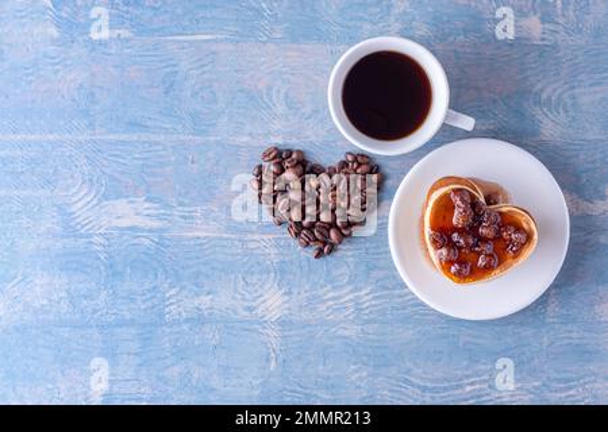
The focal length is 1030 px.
Estimate the camera's range to the white saucer near <523, 195>. Measure in millimeters. Format: JSON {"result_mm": 861}
Is the heart-shaped pancake near <474, 230> nearer than 400 millimeters to the camera or not? Format: JSON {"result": false}
Calculate the distance from the black coffee in cup near <387, 95> to the white coffee cup near <437, 97>. Measure in millimeters. Format: JSON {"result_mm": 41}
Is the black coffee in cup near <387, 95> nearer than 2000 millimeters to the camera or not? Format: JSON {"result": true}
